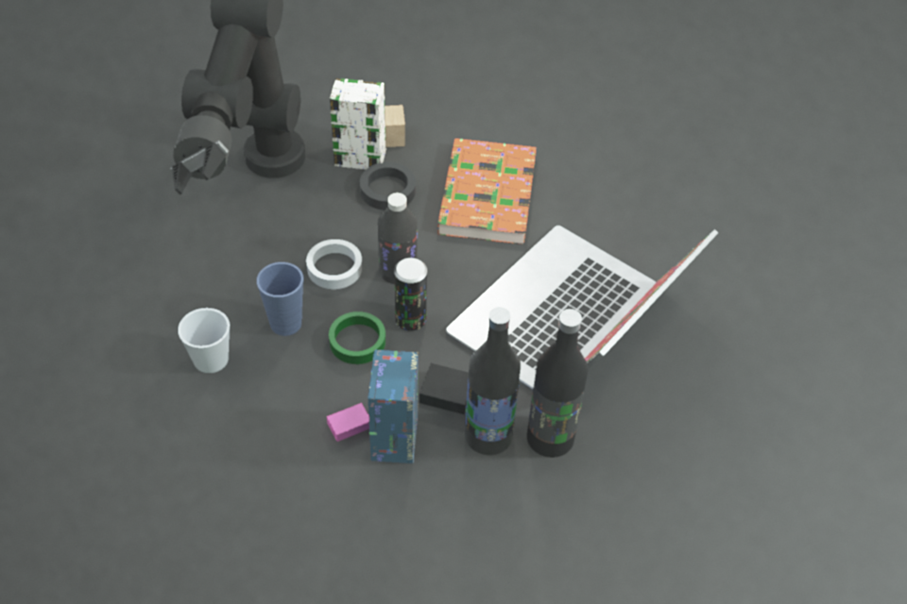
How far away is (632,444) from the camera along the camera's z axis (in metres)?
1.82

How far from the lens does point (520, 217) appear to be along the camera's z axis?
6.866ft

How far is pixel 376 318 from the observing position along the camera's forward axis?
6.358ft

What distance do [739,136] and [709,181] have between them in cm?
15.4

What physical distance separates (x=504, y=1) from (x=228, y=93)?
34.36 inches

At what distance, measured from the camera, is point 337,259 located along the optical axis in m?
2.05

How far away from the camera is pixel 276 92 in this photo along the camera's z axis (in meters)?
2.05

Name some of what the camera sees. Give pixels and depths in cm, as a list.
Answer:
- block (349,422): 180.7 cm

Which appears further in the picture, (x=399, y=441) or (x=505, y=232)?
(x=505, y=232)

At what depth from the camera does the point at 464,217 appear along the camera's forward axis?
208.9 cm

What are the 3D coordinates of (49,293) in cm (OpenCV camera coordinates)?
(-69.7, -1.4, 198.4)

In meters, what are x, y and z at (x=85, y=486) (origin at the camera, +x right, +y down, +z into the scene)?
(-0.558, 0.280, 1.743)

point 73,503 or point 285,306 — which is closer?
point 73,503

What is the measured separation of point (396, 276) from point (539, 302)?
276mm

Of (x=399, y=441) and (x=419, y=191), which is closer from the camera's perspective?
(x=399, y=441)

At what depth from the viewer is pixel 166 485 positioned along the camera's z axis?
1748 mm

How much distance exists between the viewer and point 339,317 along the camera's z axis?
193.7 centimetres

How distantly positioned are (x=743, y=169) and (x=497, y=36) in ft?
2.02
